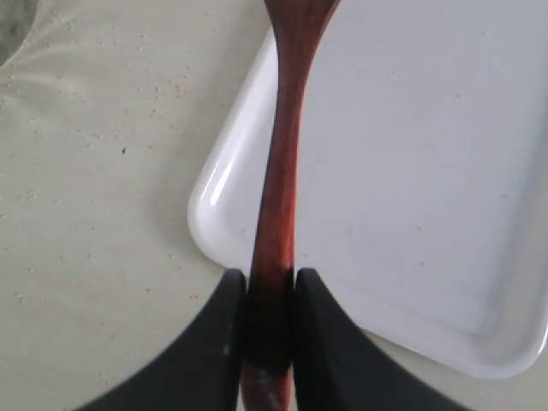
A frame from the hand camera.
What's the camera depth reading for the spot at pixel (482, 393) (inches)? Digits only. -> 8.5
I want to know how far the spot at pixel (196, 174) is from the camera. (in inches) Digits only. -> 10.1
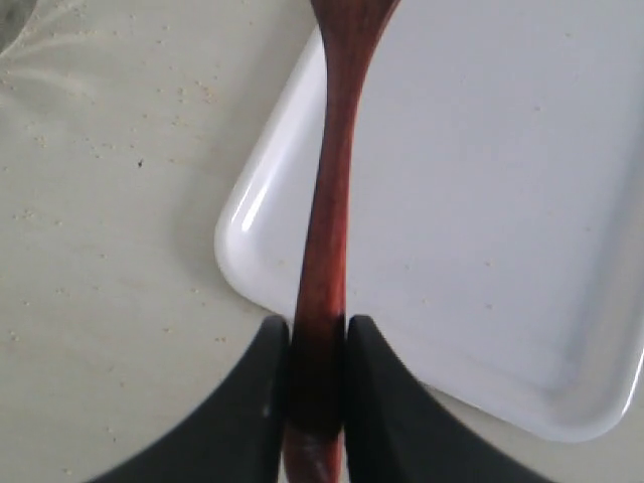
What's the camera depth reading for the spot at pixel (318, 94) (inches)? Digits only. -> 10.3
I want to know how far the spot at pixel (292, 42) is from the camera. (in inches) Digits only. -> 10.8
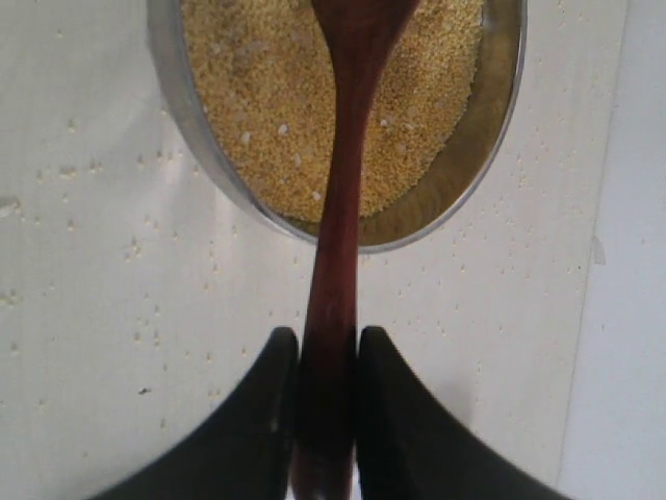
What's the camera depth reading for the spot at pixel (456, 217) (inches)? Digits only. -> 11.7
I want to know how far the spot at pixel (201, 435) is from the camera. (in inches) Digits only. -> 2.9
